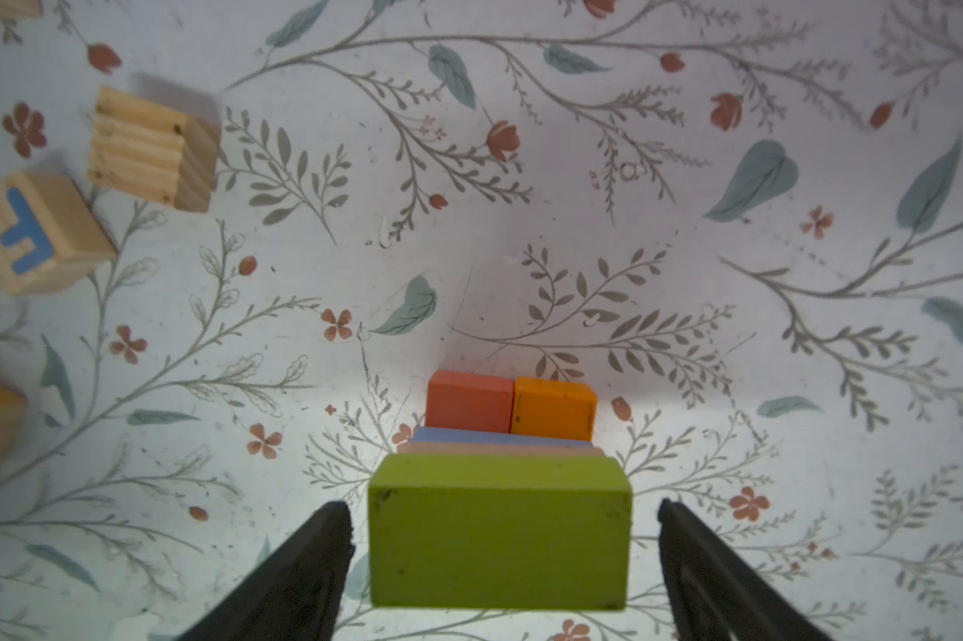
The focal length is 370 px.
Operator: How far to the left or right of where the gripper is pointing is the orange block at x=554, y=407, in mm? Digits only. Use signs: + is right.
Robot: +18
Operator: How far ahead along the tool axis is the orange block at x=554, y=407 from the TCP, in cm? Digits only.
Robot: 3.7
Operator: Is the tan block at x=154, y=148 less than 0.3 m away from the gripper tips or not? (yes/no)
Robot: Yes
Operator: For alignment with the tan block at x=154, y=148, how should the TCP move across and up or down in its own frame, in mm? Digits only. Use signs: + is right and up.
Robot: (-113, +80)
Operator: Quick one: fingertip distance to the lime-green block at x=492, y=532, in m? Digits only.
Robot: 0.013
